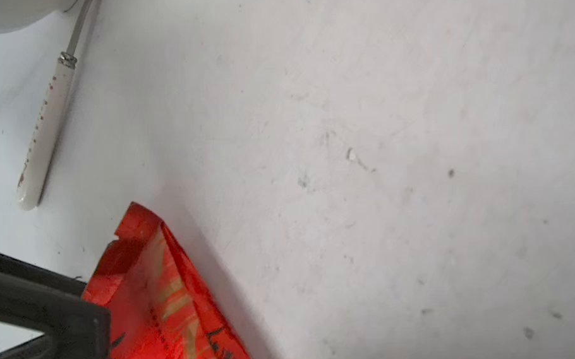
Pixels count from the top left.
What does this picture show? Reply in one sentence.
A shiny red packet lies on a white, speckled surface beside dark gripper parts, with a pale-handled metal utensil towards the top left.
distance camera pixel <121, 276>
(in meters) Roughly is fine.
0.15 meters
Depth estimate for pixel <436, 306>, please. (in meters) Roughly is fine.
0.09 meters
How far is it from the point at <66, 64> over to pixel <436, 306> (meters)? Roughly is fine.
0.23 meters
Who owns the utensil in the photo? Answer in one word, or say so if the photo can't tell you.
Unknown
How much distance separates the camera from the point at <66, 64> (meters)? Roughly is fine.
0.24 meters
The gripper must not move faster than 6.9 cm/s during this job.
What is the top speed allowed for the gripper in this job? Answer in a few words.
6.9 cm/s
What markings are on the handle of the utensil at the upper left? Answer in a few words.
Small dark reddish spots
